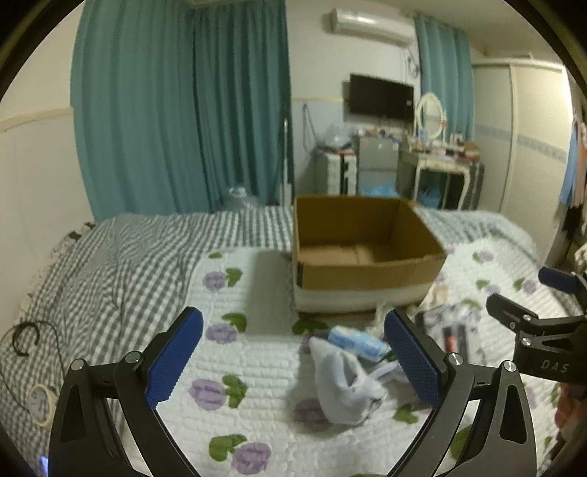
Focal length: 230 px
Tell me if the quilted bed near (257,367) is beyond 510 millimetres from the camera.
no
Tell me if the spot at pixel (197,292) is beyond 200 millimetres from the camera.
yes
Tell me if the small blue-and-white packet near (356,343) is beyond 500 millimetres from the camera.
no
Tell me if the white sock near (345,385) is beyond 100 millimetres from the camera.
yes
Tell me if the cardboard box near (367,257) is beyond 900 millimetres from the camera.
no
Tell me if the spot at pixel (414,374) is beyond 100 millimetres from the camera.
no
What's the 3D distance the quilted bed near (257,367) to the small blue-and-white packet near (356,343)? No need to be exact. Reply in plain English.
Roughly 128 millimetres in a straight line.
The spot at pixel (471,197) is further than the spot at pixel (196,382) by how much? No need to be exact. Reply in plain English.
by 1679 millimetres
